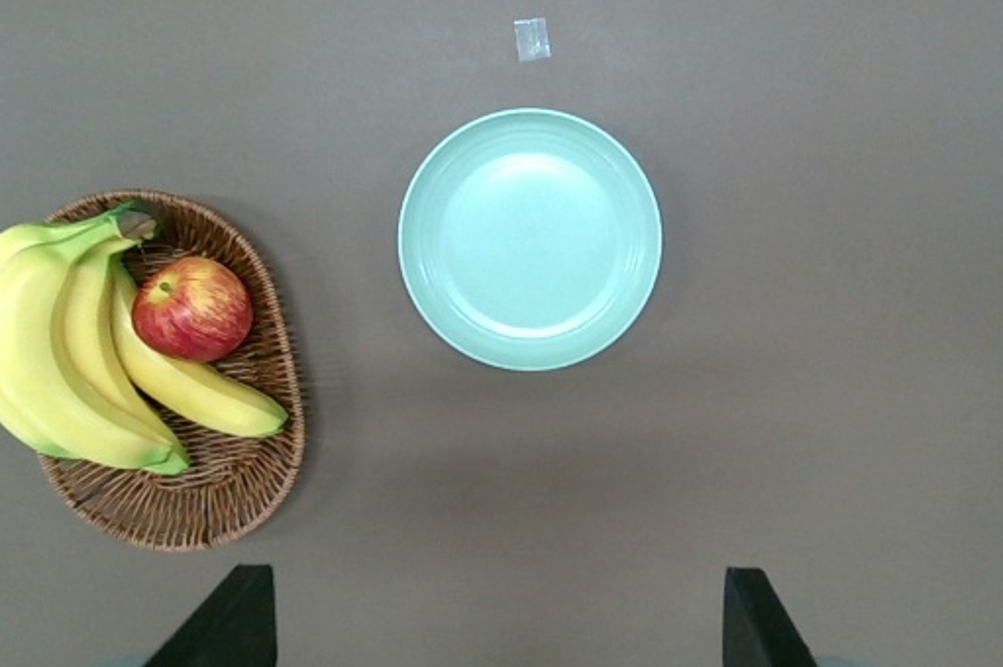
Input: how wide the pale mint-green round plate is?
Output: Roughly 19.6 cm.
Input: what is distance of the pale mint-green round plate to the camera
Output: Roughly 58.9 cm.
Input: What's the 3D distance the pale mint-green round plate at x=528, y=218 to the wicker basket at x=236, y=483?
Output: Roughly 31.2 cm.
